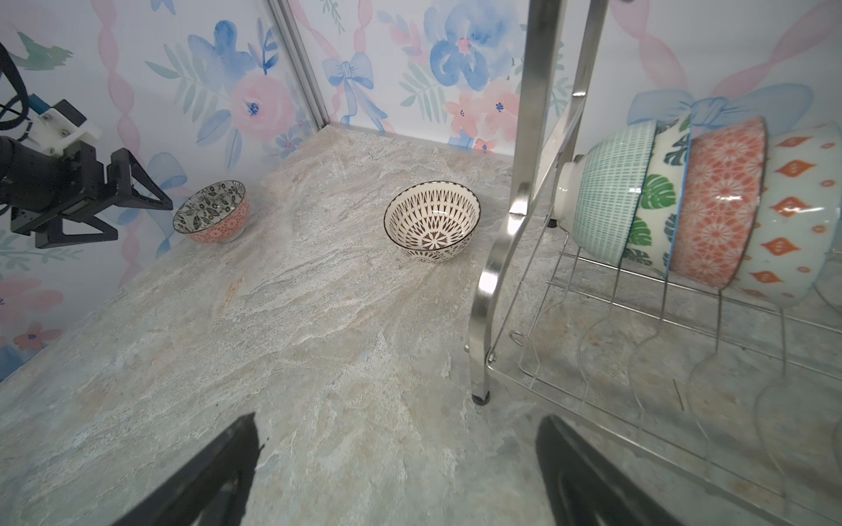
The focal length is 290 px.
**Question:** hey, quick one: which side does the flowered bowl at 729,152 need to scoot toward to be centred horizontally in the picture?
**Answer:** left

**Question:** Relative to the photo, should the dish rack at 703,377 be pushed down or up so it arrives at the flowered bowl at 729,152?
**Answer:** up

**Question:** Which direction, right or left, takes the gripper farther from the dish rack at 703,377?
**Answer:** left

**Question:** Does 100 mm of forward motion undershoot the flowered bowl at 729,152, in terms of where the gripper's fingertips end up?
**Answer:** yes

